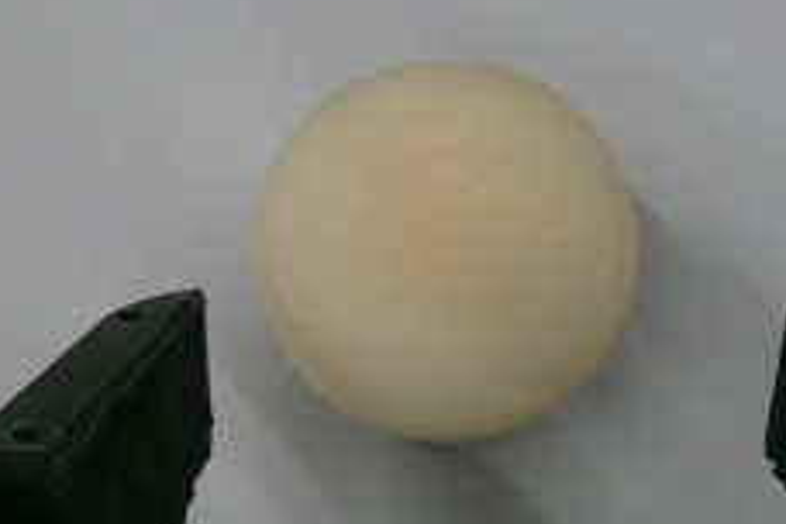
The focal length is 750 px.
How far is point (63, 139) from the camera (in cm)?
16.4
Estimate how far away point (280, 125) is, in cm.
16.3
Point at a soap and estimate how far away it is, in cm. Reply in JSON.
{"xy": [449, 256], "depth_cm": 11.7}
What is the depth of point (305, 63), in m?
0.167
